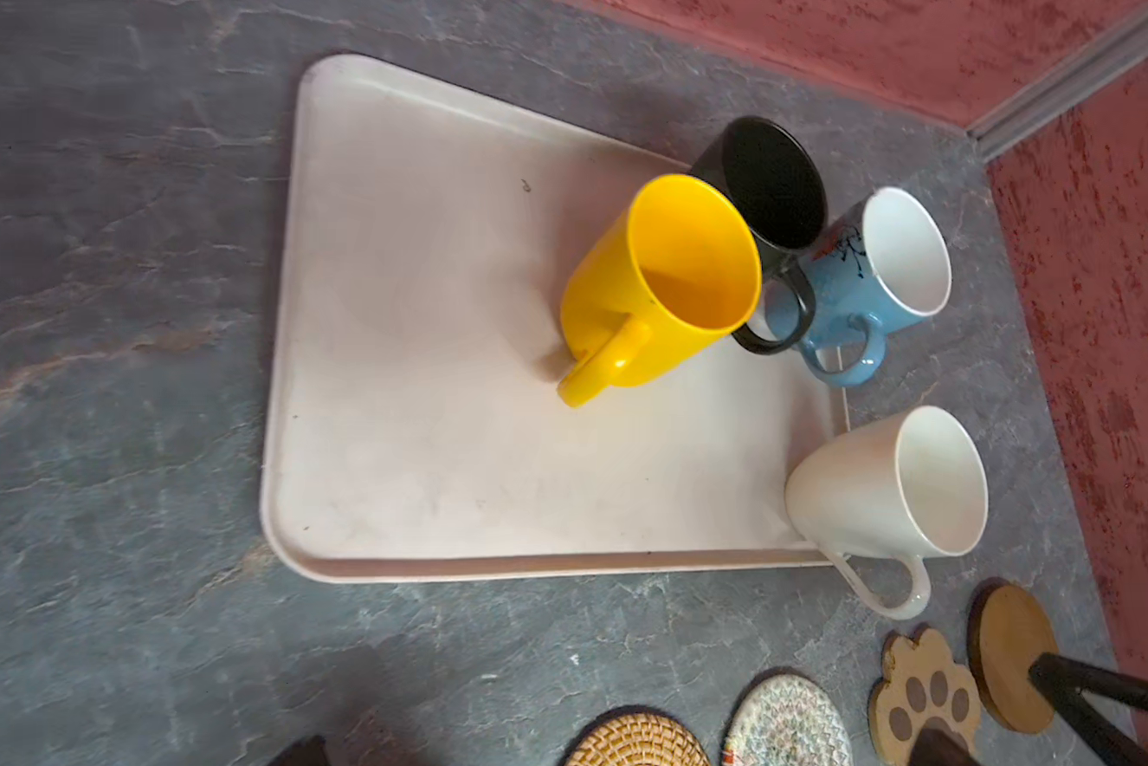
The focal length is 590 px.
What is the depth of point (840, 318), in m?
0.380
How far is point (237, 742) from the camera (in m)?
0.247
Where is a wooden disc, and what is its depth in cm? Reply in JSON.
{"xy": [1014, 637], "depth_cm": 48.9}
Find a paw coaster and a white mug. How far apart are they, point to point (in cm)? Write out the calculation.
Paw coaster: at (927, 691), depth ~ 43.4 cm
White mug: at (886, 496), depth ~ 32.6 cm
Offset across the image ~ 16.7 cm
Depth offset = 43.4 - 32.6 = 10.8 cm
Distance = sqrt(offset across the image**2 + depth offset**2) = sqrt(16.7**2 + 10.8**2) = 19.9 cm
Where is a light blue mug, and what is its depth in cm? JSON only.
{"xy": [898, 239], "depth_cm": 39.4}
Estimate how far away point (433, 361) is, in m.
0.320
